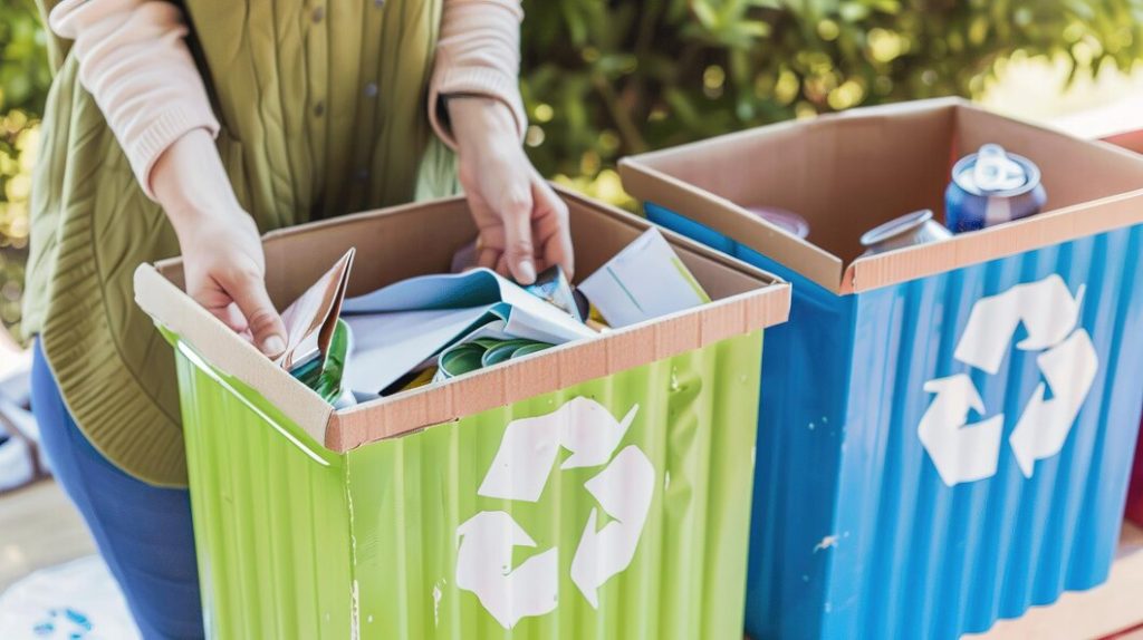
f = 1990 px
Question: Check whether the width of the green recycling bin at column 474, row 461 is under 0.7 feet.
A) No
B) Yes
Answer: A) No

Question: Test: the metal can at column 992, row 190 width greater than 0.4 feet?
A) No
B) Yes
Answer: A) No

